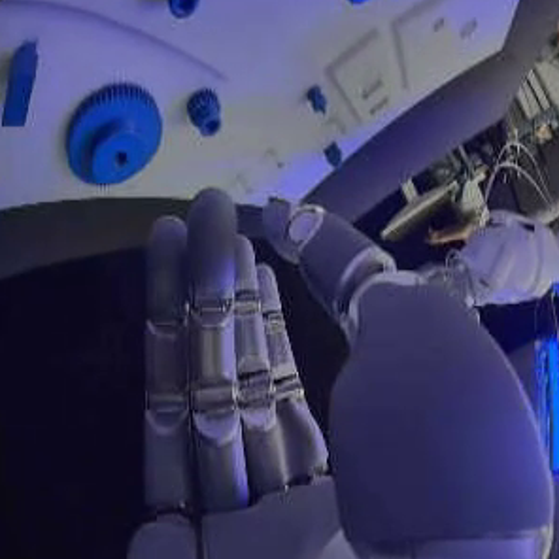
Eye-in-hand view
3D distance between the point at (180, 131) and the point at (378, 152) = 33.4 cm
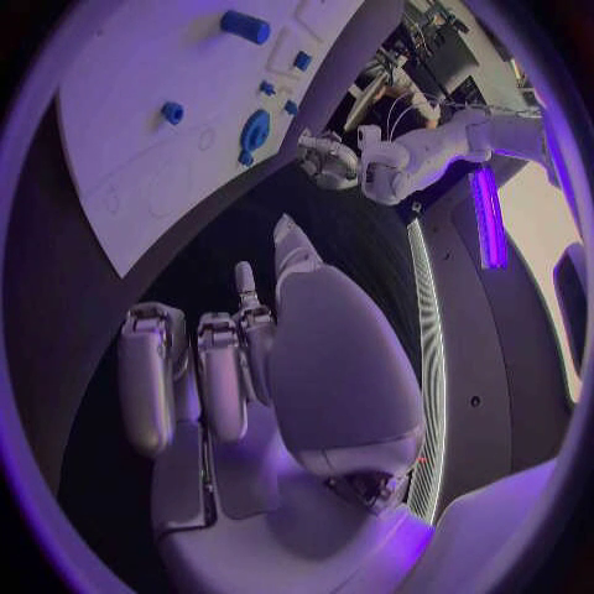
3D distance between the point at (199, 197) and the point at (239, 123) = 10.4 cm
